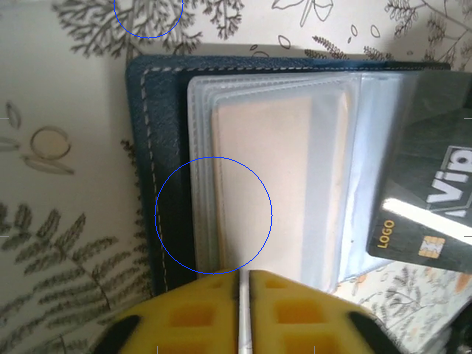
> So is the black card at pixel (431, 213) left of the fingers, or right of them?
right
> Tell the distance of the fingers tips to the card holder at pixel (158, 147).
approx. 0.052 m
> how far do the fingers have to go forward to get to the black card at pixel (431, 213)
approx. 0.037 m
